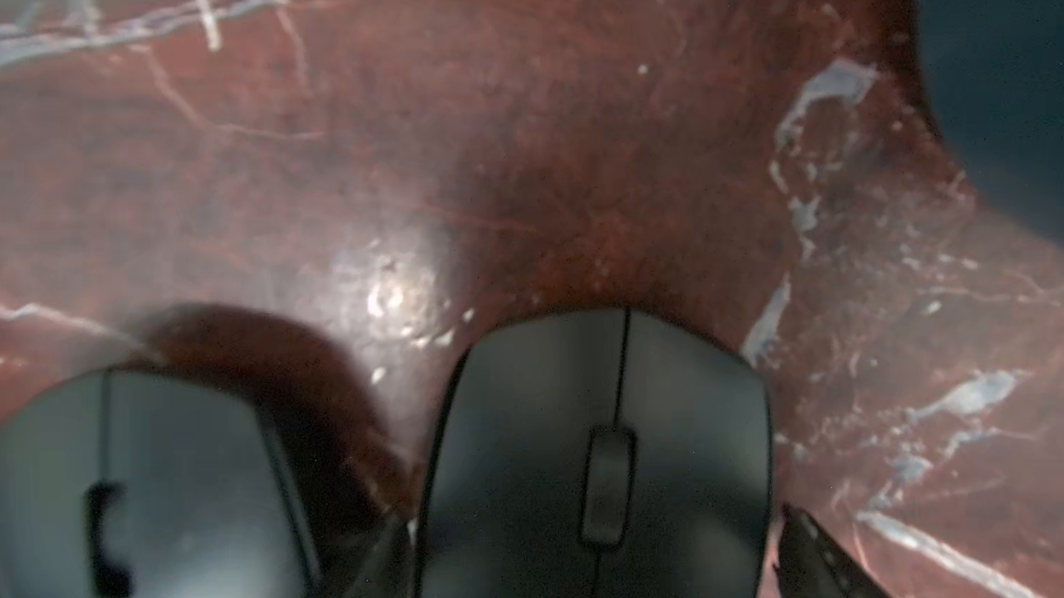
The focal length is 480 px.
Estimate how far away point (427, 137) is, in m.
0.077
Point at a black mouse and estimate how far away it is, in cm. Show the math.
Location: (596, 519)
Edges: (424, 500), (770, 500)
Span in the image = 770 - 424 = 346 px
Actual span ≈ 5.5 cm
Distance from the camera = focal length · actual span / span in the image = 480 · 5.5 / 346 = 7.6 cm
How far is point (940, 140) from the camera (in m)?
0.077
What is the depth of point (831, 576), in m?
0.075
